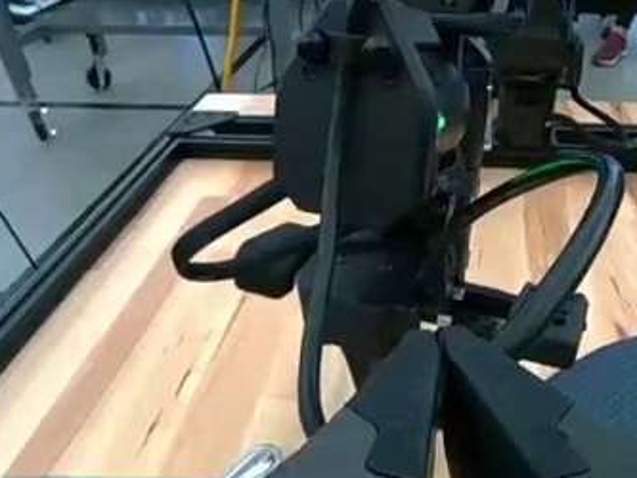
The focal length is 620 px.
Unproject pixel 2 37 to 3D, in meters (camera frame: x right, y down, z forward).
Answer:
(-1.313, -0.844, 2.745)

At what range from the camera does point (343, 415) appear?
0.07 meters

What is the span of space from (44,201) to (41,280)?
2.00 meters

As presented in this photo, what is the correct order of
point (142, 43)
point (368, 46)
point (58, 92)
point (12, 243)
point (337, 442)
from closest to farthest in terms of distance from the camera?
point (337, 442) < point (368, 46) < point (12, 243) < point (58, 92) < point (142, 43)

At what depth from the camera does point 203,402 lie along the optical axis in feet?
1.32

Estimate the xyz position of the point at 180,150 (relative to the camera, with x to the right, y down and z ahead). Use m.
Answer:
(-0.147, -0.096, 0.691)

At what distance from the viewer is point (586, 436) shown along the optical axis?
0.207 ft

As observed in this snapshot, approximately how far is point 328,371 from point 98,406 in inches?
5.82

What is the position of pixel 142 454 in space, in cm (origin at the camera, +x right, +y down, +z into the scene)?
(-10.3, 12.7, 37.4)

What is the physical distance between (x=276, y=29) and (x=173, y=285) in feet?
7.16

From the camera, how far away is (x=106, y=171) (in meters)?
2.51

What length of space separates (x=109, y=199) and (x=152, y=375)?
0.758ft

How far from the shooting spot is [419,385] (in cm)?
8.0

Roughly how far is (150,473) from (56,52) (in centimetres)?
386.6

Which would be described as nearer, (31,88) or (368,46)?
(368,46)

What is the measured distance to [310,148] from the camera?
0.23m

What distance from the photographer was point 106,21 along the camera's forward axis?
297.6 centimetres

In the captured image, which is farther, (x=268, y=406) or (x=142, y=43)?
(x=142, y=43)

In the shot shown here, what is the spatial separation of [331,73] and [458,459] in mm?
160

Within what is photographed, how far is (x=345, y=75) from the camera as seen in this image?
8.44 inches

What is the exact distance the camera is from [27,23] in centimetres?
303.6

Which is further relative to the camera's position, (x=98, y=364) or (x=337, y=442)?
(x=98, y=364)

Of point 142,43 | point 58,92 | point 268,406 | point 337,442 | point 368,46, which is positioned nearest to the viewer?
point 337,442
